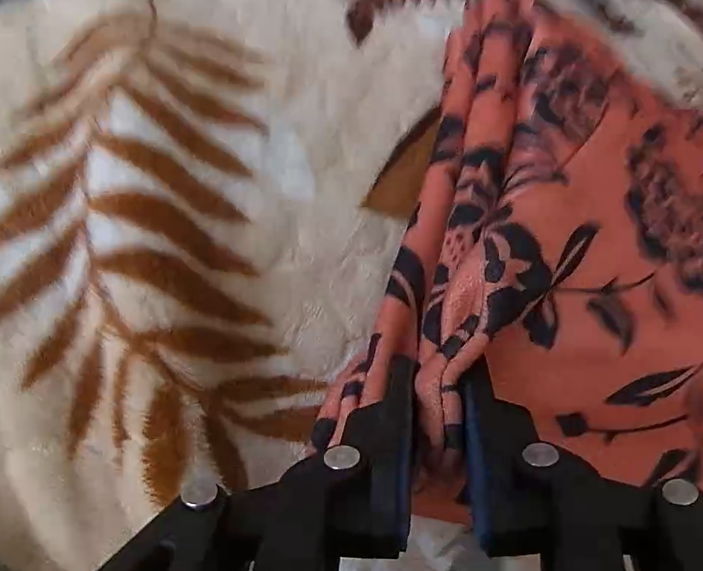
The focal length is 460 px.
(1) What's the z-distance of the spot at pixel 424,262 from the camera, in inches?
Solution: approx. 5.7 in
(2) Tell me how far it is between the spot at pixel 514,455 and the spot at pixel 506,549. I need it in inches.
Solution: approx. 0.7 in
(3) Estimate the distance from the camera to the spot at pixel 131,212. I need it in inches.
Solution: approx. 4.4 in
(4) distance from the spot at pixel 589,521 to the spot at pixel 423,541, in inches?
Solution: approx. 3.1 in
